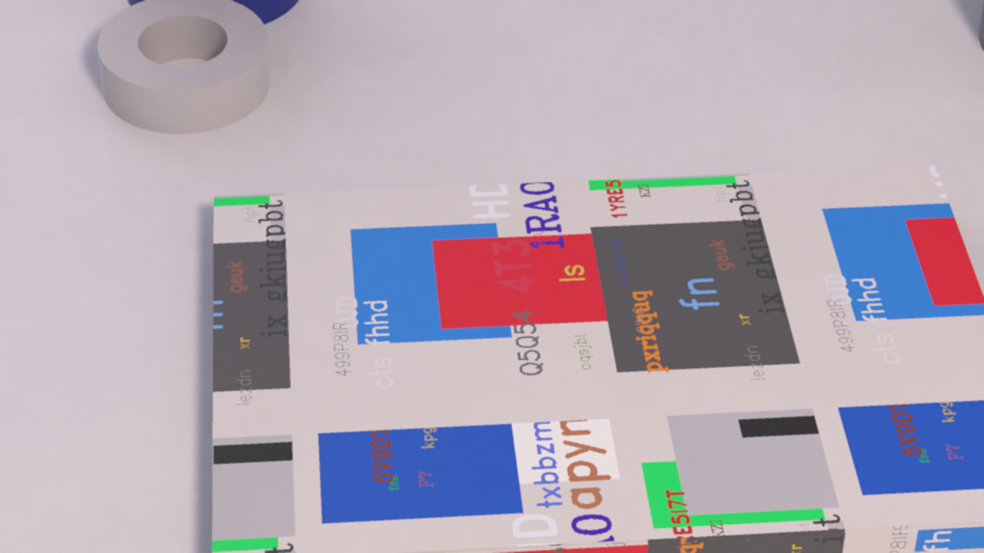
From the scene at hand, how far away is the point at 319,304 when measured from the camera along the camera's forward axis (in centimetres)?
75.9

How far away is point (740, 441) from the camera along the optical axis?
28.14 inches

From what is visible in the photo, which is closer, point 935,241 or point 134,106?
point 935,241

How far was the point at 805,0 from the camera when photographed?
922 millimetres

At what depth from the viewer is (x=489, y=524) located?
687 millimetres

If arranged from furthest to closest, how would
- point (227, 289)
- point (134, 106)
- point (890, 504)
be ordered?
point (134, 106), point (227, 289), point (890, 504)

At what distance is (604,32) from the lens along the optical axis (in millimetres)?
904

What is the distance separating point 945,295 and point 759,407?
0.271 ft

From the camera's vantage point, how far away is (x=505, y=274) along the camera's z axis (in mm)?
772

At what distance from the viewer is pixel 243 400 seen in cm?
72.5

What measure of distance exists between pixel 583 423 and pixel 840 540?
0.277 ft

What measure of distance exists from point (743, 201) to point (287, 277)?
0.154 m

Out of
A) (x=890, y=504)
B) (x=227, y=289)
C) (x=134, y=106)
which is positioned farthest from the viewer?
(x=134, y=106)

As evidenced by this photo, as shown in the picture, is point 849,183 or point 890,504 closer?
point 890,504

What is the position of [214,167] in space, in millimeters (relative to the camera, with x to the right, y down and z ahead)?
(-96, -38, 838)

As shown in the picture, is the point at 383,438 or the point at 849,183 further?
the point at 849,183

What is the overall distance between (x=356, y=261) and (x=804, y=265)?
0.472 feet

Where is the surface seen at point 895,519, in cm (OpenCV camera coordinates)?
(11.5, 7.0, 69.1)

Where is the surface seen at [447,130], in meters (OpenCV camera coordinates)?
(-0.016, -0.052, 0.856)

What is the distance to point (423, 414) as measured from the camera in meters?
0.722

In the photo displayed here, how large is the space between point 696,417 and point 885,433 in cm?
5.6

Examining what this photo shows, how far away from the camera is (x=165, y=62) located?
885 millimetres

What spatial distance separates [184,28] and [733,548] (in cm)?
31.2
